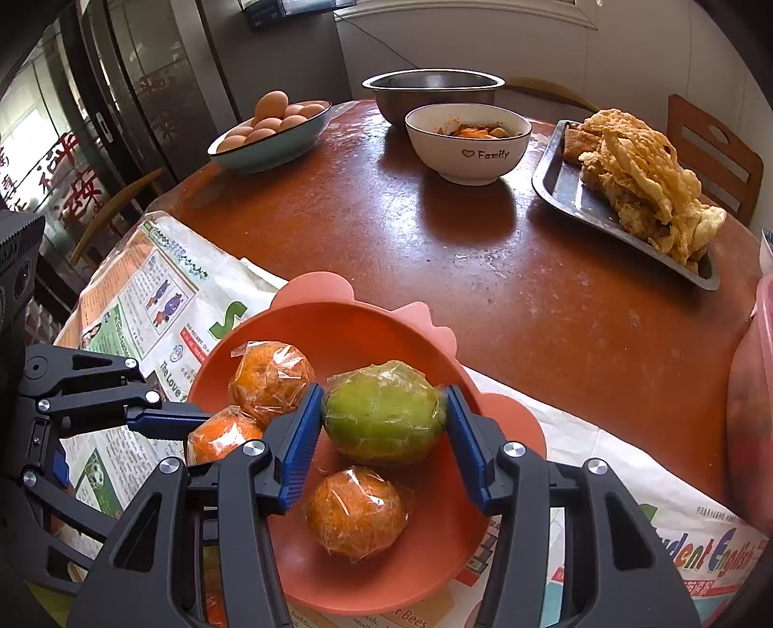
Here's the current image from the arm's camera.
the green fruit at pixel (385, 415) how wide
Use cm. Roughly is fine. Somewhere near 5 centimeters.
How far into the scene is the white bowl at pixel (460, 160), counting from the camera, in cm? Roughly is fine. It's 20 centimeters away.
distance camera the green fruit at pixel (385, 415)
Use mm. The depth is 99 millimeters.
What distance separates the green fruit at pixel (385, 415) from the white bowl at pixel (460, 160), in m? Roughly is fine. About 0.20 meters apart.
